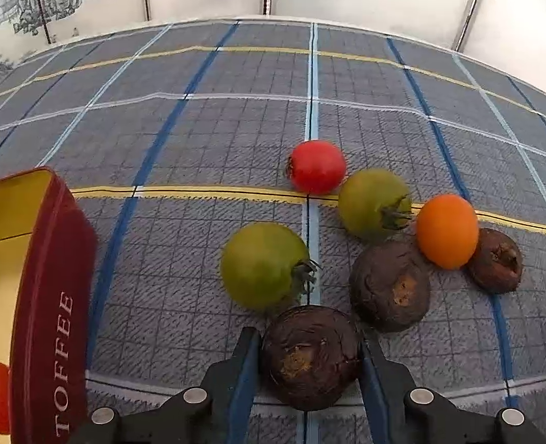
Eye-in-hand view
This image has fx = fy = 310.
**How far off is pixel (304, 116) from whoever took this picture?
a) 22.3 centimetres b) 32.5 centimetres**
a)

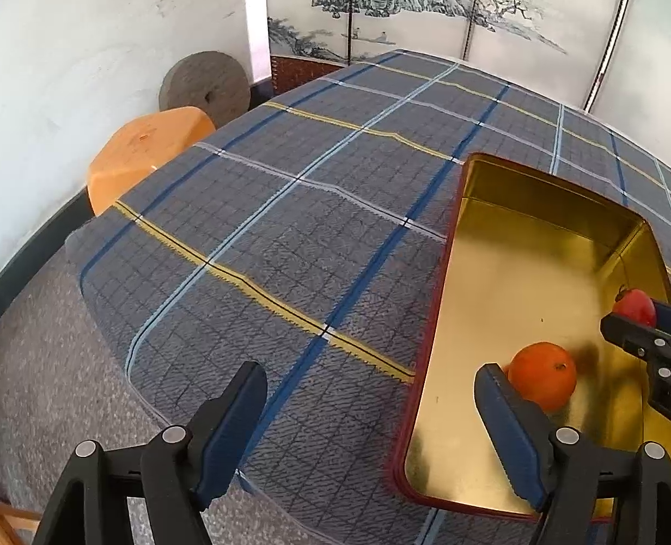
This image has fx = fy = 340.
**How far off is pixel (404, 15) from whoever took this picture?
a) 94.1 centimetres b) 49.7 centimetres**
a)

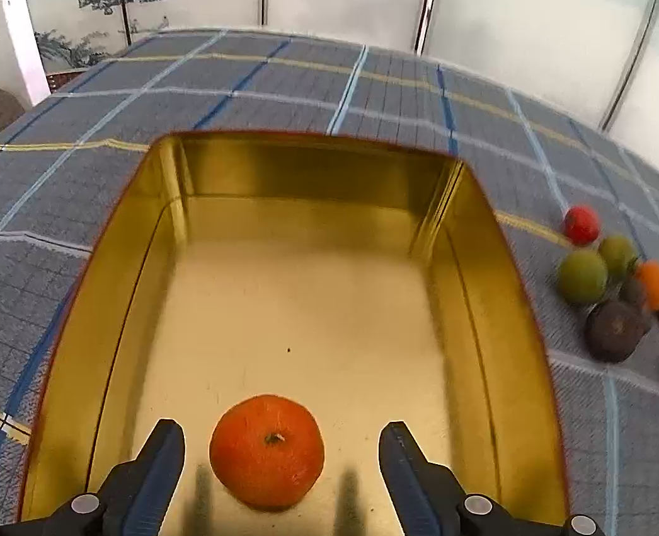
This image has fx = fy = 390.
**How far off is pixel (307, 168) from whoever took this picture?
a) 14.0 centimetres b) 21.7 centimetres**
b)

